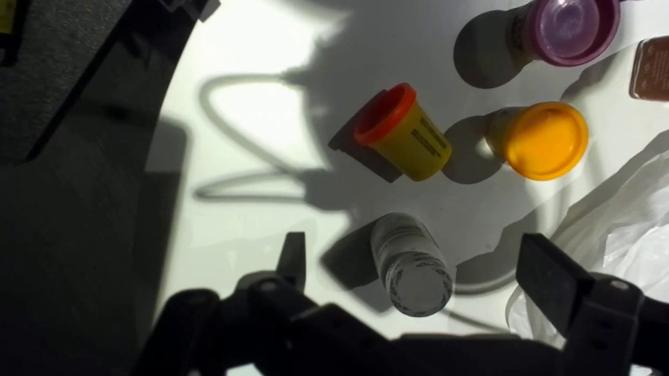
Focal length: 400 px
The distance between the lens and the upright pale jar at [418, 281] is 24 centimetres.
The scene depth at the spot at [145, 153] is 31 centimetres.
Seen from the camera, the spot at [172, 175] lies at a depth of 31 centimetres.
Measured from the camera, the farther of the spot at [555, 360] and the spot at [664, 208] is the spot at [664, 208].
Measured in 3D, the distance from the upright pale jar at [418, 281] to the spot at [664, 208] is 17 centimetres.
Relative to the camera, the spot at [366, 38] sits at a depth of 28 centimetres.
